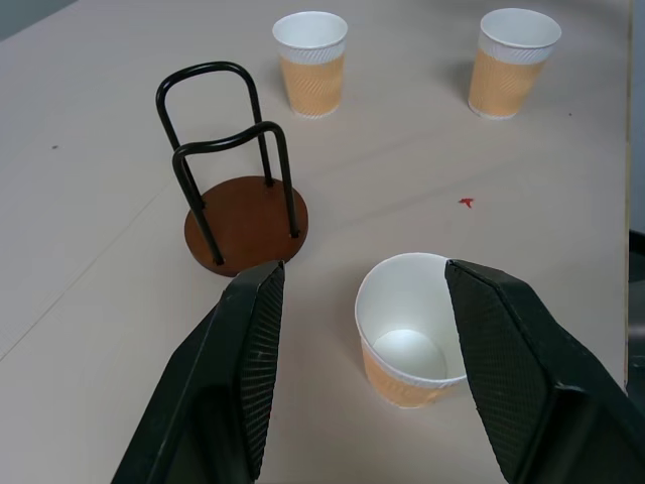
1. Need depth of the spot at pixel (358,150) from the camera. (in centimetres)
Roughly 39.6cm.
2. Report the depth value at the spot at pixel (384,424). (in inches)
Depth: 9.7in.
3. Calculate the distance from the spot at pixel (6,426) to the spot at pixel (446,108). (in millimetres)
~468mm
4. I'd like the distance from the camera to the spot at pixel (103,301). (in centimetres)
Somewhere near 31.3cm.
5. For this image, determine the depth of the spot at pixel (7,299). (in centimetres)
31.9cm from the camera.
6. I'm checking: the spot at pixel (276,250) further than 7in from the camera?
yes
